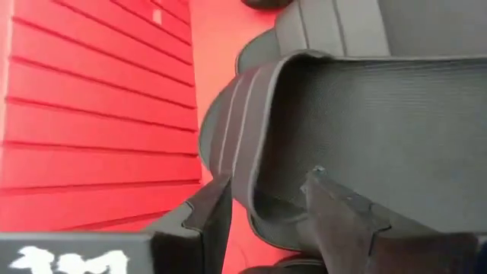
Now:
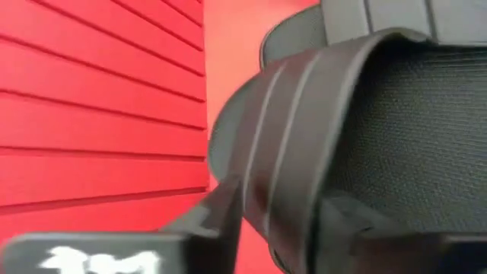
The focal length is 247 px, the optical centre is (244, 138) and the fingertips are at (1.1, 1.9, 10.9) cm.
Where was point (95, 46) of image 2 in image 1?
[99, 65]
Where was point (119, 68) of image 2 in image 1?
[120, 82]
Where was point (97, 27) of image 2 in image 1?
[99, 49]
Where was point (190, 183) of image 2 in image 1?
[185, 175]
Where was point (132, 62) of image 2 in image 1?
[132, 77]
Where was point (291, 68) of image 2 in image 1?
[245, 80]
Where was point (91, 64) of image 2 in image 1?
[96, 79]
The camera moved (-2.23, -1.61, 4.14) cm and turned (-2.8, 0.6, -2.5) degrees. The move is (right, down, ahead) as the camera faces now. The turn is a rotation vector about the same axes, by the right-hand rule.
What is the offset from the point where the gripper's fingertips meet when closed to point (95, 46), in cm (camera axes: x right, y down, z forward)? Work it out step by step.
In image 1: (99, 65)
Lens distortion: small
Without the rotation = (99, 65) rotated by (2.8, -0.6, 2.5) degrees = (97, 45)
Shift in x = 97 - 95 = 2 px, too small to triangulate
Depth ≈ 18.7 cm
Right of the camera = (x - centre x) · depth / focal length = (95 - 244) · 18.7 / 247 = -11.3 cm
Down from the camera = (y - centre y) · depth / focal length = (46 - 138) · 18.7 / 247 = -7.0 cm
Offset = (right, down, depth) - fingertips = (-11.3, -7.0, 18.7) - (1.1, 1.9, 10.9) = (-12.4, -8.9, 7.8) cm
Would closing now pinch that exact spot? no
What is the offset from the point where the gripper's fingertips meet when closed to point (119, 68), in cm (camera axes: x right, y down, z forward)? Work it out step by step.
In image 1: (120, 82)
Lens distortion: small
Without the rotation = (120, 82) rotated by (2.8, -0.6, 2.5) degrees = (118, 63)
Shift in y = 63 - 68 = -5 px, too small to triangulate
Depth ≈ 20.1 cm
Right of the camera ≈ -10.3 cm
Down from the camera ≈ -5.8 cm
Offset = (right, down, depth) - fingertips = (-10.3, -5.8, 20.1) - (1.1, 1.9, 10.9) = (-11.4, -7.7, 9.2) cm
Would closing now pinch that exact spot? no
